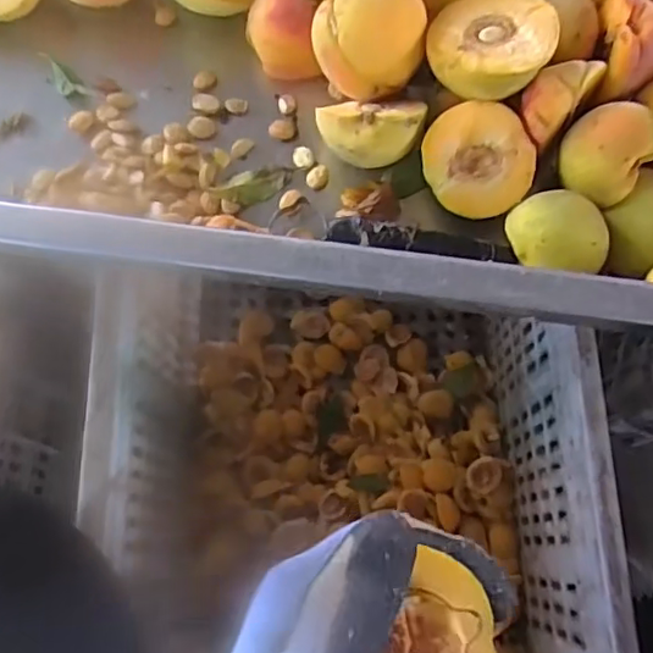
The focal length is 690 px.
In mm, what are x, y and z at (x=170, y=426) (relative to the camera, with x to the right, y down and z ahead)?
(-168, 108, 746)

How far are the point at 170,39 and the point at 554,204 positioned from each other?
0.863 ft

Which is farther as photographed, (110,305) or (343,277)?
(110,305)

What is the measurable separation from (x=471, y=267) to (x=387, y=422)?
41.7cm

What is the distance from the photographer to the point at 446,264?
12.59 inches

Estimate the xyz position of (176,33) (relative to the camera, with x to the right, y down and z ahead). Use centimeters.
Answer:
(-9.5, -18.5, 43.8)

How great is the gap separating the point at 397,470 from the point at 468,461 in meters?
0.070

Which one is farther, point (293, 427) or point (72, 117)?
point (293, 427)

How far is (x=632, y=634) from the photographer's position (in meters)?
0.430

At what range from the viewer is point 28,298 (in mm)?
682

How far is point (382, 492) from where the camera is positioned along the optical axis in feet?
2.164

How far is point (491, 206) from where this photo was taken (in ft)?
1.203

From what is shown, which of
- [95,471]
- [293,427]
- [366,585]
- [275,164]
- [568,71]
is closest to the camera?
[366,585]

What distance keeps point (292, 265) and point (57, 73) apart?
21.3 cm

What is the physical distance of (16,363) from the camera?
0.673 meters

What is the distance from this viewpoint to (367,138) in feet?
1.164

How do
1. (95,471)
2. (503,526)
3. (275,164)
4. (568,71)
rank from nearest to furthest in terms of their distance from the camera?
1. (568,71)
2. (275,164)
3. (95,471)
4. (503,526)

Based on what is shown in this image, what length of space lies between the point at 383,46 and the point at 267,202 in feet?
0.340

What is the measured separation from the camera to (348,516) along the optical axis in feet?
2.140

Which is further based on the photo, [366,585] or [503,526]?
[503,526]

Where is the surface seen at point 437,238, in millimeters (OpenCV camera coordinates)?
(58, -46, 358)

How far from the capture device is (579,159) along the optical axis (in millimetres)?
354

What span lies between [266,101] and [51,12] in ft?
0.516
